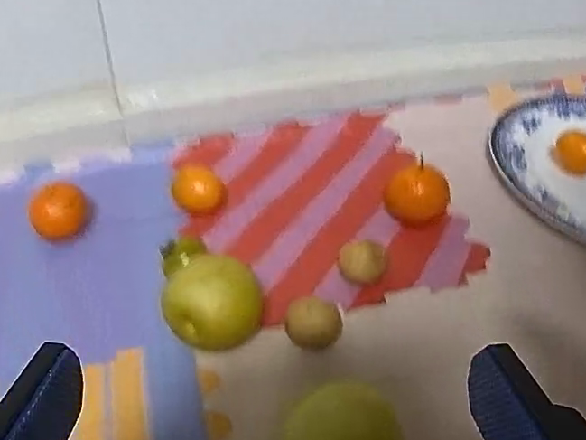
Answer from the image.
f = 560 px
### A hand reaching in from which edge of the photo is more likely to knock the orange fruit at (419, 195), right or left?
Right.

### If a horizontal line sweeps down the photo from its top edge, which would it touch first, the green fruit at (339, 436) or the orange fruit at (419, 195)?
The orange fruit.

### Suppose scene points in front of the lens get negative z values. Which object's z is the maximum of the two, the green fruit at (339, 436) or the orange fruit at (419, 195)?
The green fruit.

